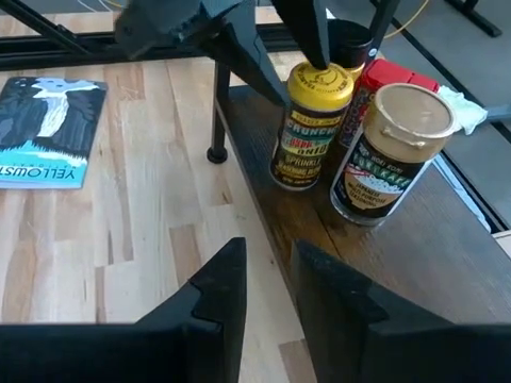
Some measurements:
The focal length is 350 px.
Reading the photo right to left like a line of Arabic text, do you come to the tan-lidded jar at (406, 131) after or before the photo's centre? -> before
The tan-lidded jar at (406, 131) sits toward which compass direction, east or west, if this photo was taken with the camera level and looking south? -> west
